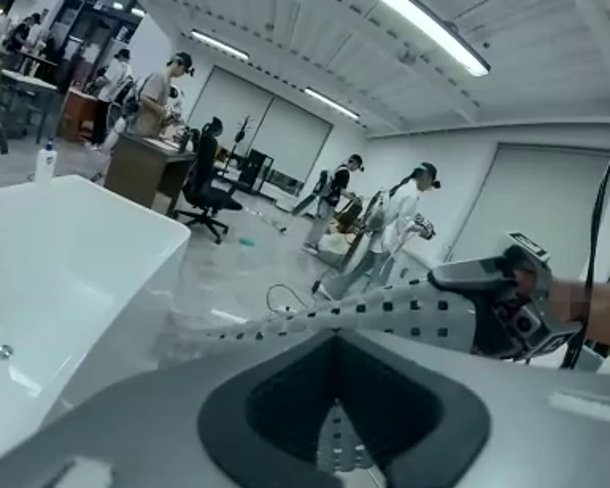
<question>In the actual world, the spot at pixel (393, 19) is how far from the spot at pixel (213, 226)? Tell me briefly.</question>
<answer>Around 9.5 feet.</answer>
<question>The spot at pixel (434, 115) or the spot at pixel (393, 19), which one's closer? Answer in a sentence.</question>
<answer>The spot at pixel (393, 19) is closer to the camera.</answer>
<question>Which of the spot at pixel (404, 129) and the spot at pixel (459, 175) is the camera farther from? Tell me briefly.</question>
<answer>The spot at pixel (404, 129), I'd say.</answer>
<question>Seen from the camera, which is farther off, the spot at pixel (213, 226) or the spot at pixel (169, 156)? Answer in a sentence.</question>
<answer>It would be the spot at pixel (213, 226).</answer>
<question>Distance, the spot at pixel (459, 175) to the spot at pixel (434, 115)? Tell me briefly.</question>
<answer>Looks like 4.4 feet.</answer>
